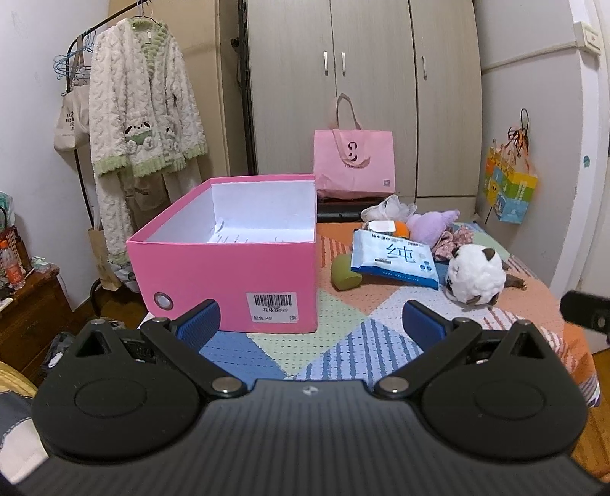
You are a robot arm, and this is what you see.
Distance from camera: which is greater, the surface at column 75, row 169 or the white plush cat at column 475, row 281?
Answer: the surface at column 75, row 169
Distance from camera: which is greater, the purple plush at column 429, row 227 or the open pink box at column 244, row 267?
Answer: the purple plush
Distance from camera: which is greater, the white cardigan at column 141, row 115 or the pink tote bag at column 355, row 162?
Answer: the pink tote bag
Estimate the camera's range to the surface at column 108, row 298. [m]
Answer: 1.381 m
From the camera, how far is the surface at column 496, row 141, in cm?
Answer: 89.4 cm
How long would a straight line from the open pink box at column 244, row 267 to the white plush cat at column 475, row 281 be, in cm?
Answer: 26.2 cm
